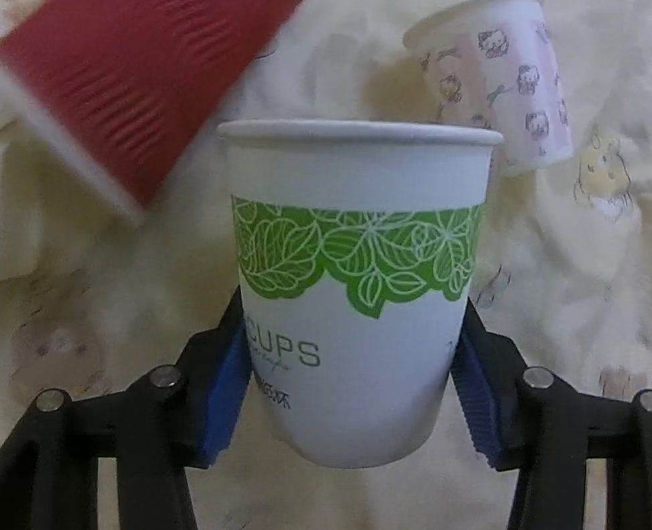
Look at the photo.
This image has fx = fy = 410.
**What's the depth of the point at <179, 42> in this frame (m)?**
Approximately 0.107 m.

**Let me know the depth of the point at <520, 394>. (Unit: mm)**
It's 76 mm away.

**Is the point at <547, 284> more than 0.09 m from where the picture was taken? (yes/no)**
Yes.

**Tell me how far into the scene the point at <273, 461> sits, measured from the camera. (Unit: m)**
Around 0.156 m.

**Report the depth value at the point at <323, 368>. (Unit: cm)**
It's roughly 8.8 cm from the lens.

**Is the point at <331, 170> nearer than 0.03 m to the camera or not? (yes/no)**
No.

